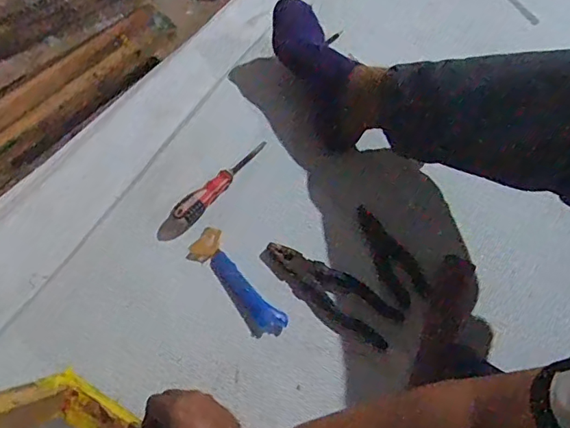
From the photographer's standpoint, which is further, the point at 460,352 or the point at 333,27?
the point at 333,27

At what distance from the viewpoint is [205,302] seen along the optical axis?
670 mm

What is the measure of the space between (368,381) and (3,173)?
0.617 m

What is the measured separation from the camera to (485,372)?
0.593 m

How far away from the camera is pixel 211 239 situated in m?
0.692

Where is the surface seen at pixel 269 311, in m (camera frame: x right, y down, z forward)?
(-0.020, 0.124, 0.646)

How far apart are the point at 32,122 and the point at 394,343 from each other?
1.987 feet

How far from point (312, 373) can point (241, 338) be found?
99mm

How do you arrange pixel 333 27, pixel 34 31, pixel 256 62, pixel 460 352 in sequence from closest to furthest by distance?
pixel 460 352, pixel 34 31, pixel 256 62, pixel 333 27

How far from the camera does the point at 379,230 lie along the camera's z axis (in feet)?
2.281

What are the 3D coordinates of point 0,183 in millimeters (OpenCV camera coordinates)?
(-439, -47, 783)

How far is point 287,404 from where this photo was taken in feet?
2.018

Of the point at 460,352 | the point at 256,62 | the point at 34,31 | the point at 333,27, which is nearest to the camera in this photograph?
the point at 460,352

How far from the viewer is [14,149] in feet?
2.522

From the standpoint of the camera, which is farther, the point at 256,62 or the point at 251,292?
the point at 256,62

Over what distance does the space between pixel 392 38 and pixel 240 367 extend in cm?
61.8

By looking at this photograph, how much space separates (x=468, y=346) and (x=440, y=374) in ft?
0.166

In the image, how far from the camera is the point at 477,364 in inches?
23.53

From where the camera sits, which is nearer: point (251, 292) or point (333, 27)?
point (251, 292)

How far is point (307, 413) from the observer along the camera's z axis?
608 millimetres

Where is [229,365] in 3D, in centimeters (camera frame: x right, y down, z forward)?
(-6.9, 19.1, 63.8)

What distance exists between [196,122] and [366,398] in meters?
0.446

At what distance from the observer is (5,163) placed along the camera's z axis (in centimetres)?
77.3
